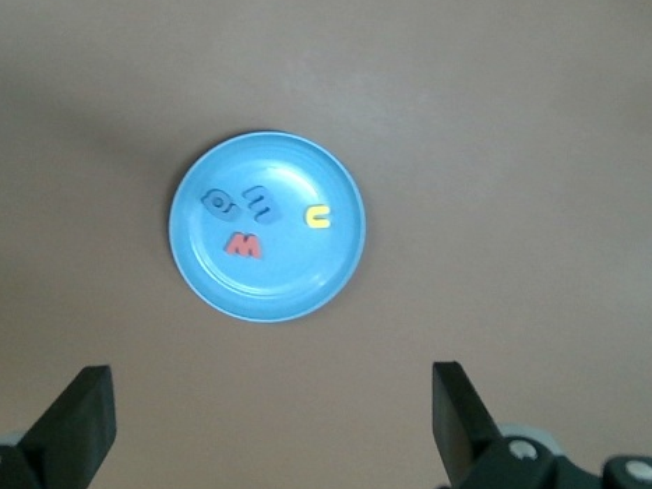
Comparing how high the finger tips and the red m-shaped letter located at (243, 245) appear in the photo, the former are lower.
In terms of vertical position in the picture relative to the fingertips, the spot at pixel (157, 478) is further down.
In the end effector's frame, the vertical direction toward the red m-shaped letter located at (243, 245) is down.
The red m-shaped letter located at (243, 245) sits 40.4 centimetres from the gripper's fingertips.
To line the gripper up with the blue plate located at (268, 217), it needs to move 2.9 centimetres left.
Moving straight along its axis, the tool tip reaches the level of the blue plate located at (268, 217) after 39.8 centimetres.
